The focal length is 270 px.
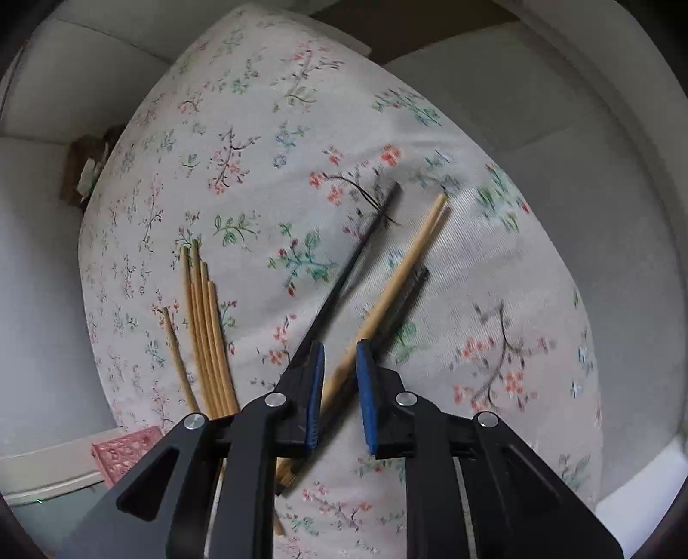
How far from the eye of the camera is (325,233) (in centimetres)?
14.3

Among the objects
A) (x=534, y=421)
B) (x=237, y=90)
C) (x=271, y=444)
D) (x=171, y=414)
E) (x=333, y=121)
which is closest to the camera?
(x=271, y=444)

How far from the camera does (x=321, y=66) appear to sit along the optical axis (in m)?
0.138

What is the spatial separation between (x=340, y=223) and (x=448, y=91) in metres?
0.477

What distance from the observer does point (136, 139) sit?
23.9 cm

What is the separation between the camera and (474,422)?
6.5 centimetres

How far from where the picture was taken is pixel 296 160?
148mm

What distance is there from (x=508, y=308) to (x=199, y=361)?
0.694 feet

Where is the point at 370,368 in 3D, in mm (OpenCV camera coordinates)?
(12, 31, 96)

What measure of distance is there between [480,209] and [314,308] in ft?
0.335

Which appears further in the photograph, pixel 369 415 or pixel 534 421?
pixel 534 421

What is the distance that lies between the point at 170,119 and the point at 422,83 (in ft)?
1.525

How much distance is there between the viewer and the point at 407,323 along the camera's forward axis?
125 millimetres

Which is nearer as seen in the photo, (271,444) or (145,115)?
(271,444)

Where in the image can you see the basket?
(125, 451)

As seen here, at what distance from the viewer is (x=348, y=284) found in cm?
13.8

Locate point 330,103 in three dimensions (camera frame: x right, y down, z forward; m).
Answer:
(-0.006, -0.113, 0.137)

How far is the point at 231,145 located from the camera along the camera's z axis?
170 millimetres
